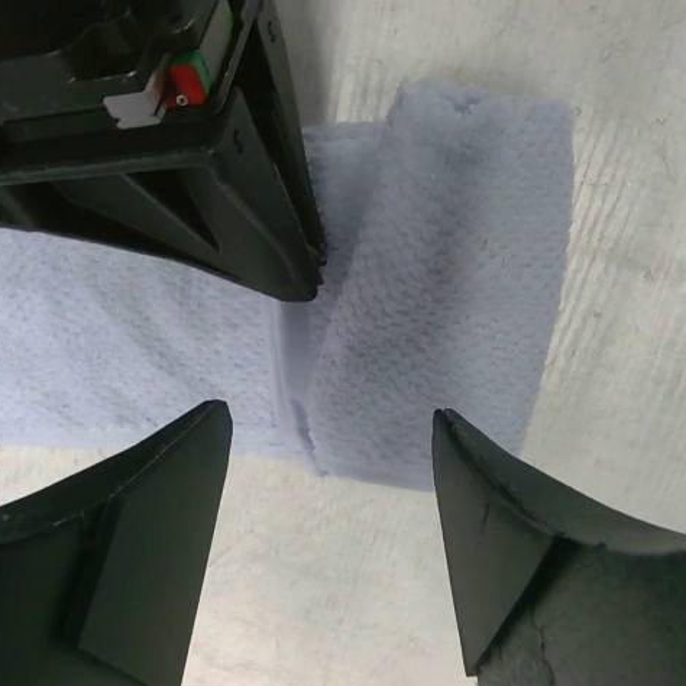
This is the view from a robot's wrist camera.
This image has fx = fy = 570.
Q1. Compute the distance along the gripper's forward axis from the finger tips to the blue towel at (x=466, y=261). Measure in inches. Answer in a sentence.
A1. In the gripper's forward direction, the gap from the tips to the blue towel at (x=466, y=261) measures 1.9 in.

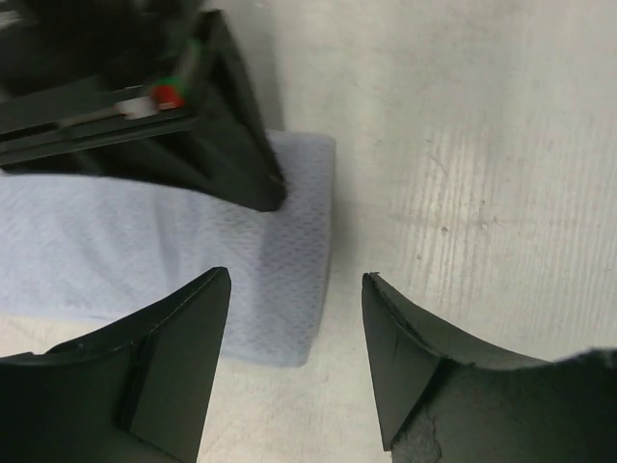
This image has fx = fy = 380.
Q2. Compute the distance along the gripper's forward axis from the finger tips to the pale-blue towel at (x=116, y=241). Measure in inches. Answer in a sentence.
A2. In the gripper's forward direction, the gap from the tips to the pale-blue towel at (x=116, y=241) measures 2.3 in.

